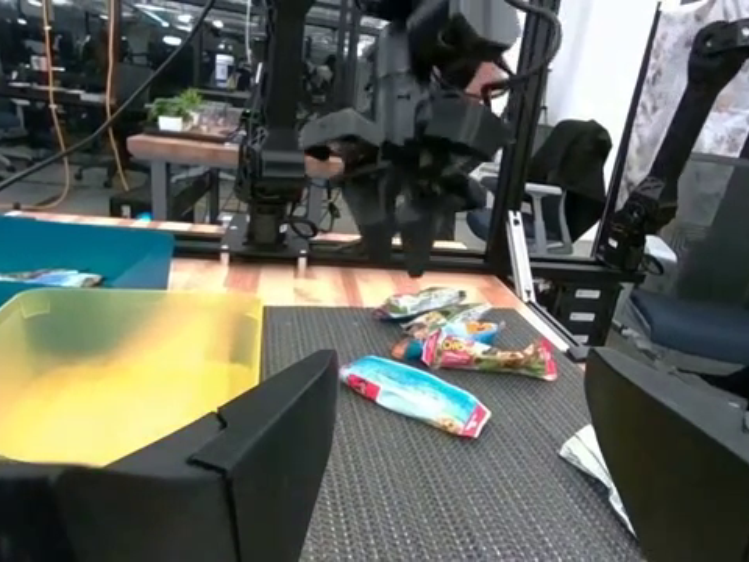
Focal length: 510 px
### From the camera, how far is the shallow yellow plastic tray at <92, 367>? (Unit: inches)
16.8

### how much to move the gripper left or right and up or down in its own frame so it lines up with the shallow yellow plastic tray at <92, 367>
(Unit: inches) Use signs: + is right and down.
-11.4, 6.1

